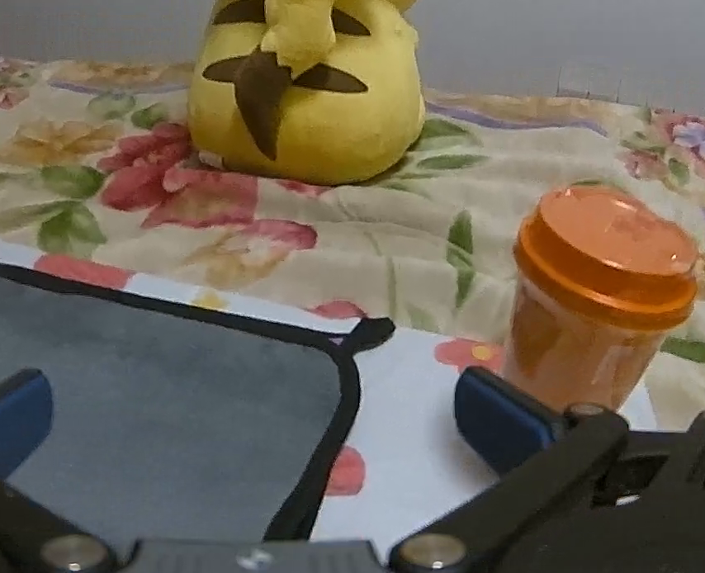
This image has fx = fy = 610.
Along the camera's viewing axis, the point at (234, 483) is 258 millimetres out.
In this photo, of the point at (77, 47) and the point at (7, 69), the more distant one is the point at (77, 47).
The real-world distance between the point at (7, 69) and the point at (77, 47) is approximately 914 millimetres.
Looking through the camera, the point at (516, 449) is about 108 millimetres away.
Measured from the camera, the point at (206, 88) is 551 millimetres away.
Looking at the point at (424, 274) and the point at (214, 311), the camera sits closer to the point at (214, 311).
